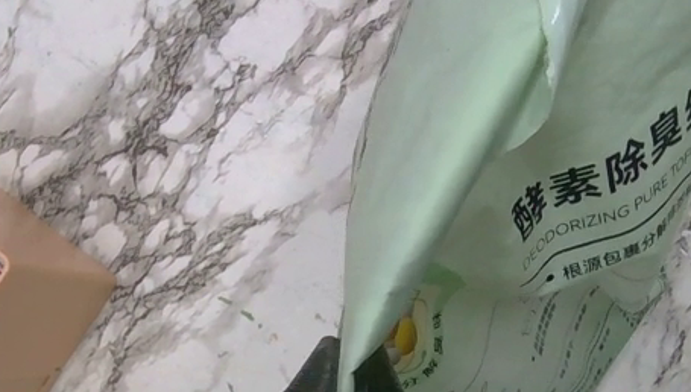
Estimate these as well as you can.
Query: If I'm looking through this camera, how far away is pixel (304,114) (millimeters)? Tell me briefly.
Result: 389 mm from the camera.
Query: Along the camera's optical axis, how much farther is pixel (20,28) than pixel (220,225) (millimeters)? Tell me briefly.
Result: Close to 63 mm.
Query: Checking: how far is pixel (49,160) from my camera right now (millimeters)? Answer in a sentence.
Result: It's about 425 mm away.
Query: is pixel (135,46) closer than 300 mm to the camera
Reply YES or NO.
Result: NO
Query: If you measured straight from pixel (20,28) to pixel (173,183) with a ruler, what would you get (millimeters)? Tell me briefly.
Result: Estimated: 156 mm.
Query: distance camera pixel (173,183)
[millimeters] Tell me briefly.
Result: About 401 mm from the camera.
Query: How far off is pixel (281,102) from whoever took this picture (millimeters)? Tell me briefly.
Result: 394 mm.
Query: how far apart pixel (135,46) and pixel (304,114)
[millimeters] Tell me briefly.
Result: Roughly 121 mm.
